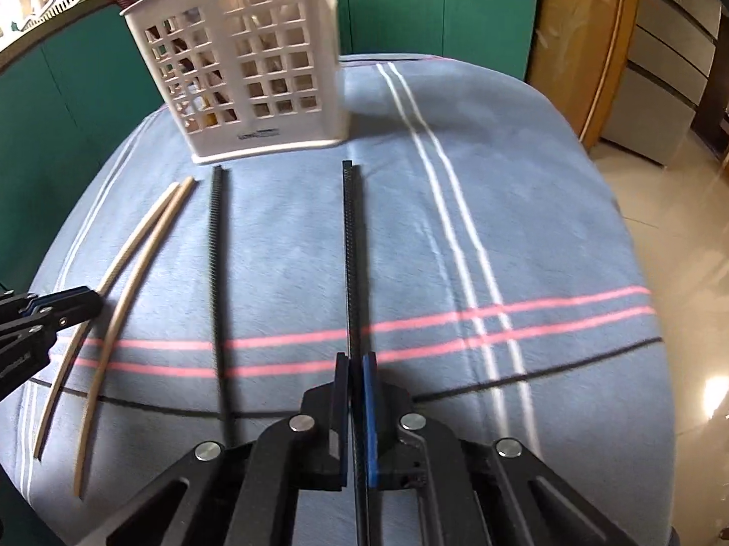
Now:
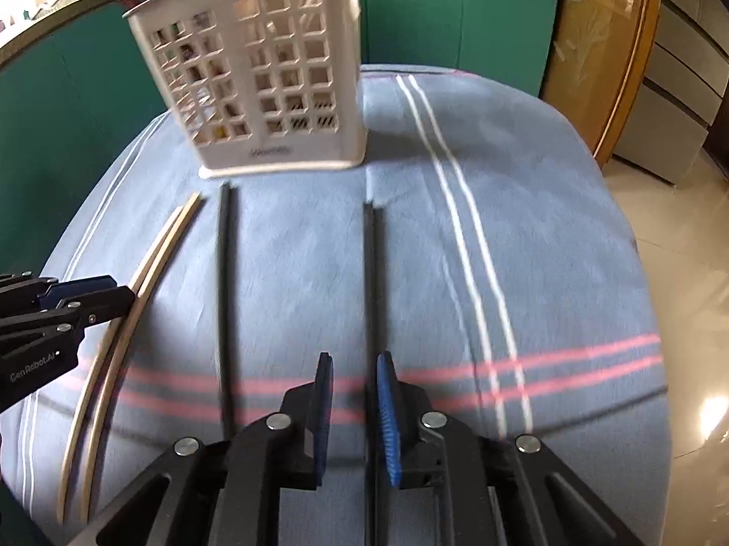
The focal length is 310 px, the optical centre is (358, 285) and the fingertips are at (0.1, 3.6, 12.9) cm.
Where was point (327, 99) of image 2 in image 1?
[309, 82]
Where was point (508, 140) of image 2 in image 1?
[487, 115]
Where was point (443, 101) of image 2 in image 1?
[422, 83]
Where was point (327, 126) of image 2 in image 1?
[310, 107]
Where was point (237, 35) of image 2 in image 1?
[224, 27]
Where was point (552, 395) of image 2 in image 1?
[541, 340]
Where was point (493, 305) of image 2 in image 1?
[475, 257]
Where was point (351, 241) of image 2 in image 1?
[335, 208]
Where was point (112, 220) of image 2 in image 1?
[109, 211]
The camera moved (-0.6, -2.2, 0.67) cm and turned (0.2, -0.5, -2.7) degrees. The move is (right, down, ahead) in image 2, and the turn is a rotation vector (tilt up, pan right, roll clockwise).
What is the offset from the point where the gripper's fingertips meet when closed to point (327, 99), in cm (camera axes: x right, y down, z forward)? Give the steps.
Same point in image 1: (309, 82)
Lens distortion: too large to triangulate
Depth ≈ 16.8 cm
Right of the camera ≈ -1.9 cm
Down from the camera ≈ -11.7 cm
Offset = (right, down, depth) - fingertips = (-1.9, -11.7, 16.8) - (0.1, 3.6, 12.9) = (-2.0, -15.3, 3.9) cm
Between the fingers? no
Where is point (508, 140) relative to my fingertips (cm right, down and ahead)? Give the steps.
Same point in image 1: (487, 115)
Lens distortion: too large to triangulate
Depth ≈ 22.7 cm
Right of the camera ≈ 13.2 cm
Down from the camera ≈ -12.7 cm
Offset = (right, down, depth) - fingertips = (13.2, -12.7, 22.7) - (0.1, 3.6, 12.9) = (13.1, -16.3, 9.8) cm
Between the fingers? no
